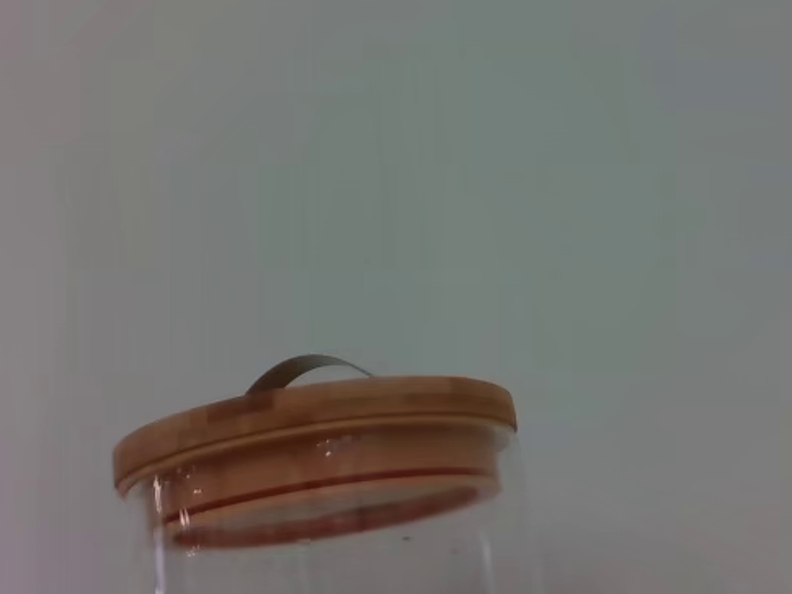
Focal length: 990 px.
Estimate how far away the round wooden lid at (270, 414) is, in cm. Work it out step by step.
True span: about 12.3 cm
Opposite edges: (121, 440), (480, 380)
Span in the image = sqrt((480 - 121)^2 + (440 - 380)^2) = 364 px
Depth = focal length * true span / span in the image = 990 * 12.3 / 364 = 33.5 cm
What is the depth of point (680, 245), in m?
0.461
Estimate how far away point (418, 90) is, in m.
0.517
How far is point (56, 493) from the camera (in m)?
0.548
